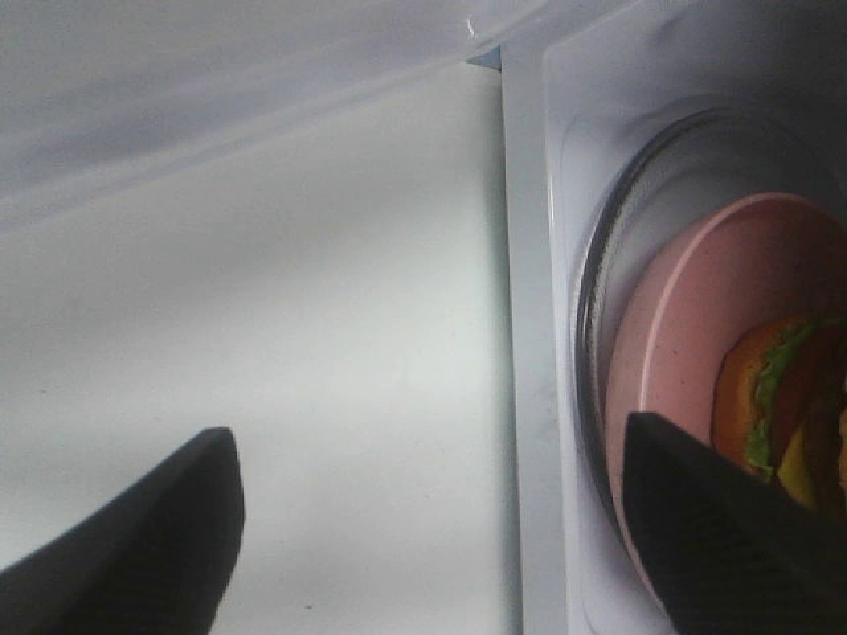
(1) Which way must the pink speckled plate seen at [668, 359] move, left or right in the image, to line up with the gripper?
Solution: left
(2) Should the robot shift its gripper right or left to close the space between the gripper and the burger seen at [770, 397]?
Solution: right
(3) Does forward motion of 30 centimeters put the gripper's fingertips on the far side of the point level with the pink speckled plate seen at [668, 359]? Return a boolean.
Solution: true
